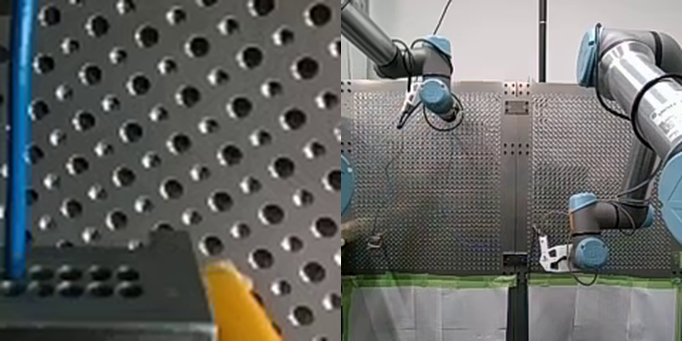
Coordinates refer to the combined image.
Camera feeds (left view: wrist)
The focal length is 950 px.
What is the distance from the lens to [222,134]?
375 millimetres

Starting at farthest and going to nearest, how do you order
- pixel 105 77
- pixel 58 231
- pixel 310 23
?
pixel 58 231
pixel 105 77
pixel 310 23

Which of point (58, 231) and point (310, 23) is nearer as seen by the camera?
point (310, 23)

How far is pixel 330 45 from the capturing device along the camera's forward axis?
35.5 cm

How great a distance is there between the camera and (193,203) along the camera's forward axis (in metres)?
0.39

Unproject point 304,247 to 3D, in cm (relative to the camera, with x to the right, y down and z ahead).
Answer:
(5.2, 3.0, 38.5)

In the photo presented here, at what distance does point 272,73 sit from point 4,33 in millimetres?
107

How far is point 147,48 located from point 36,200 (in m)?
0.08

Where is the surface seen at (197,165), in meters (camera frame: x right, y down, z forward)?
(0.010, -0.002, 0.383)

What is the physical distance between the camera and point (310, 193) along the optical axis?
380mm

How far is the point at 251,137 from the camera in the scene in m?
0.37

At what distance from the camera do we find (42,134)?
392mm

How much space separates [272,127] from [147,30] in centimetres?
6.1

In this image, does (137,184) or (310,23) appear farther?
(137,184)

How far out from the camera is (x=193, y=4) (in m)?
0.36

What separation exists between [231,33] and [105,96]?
5.6cm

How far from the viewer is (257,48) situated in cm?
36.1

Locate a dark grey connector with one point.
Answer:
(42, 301)
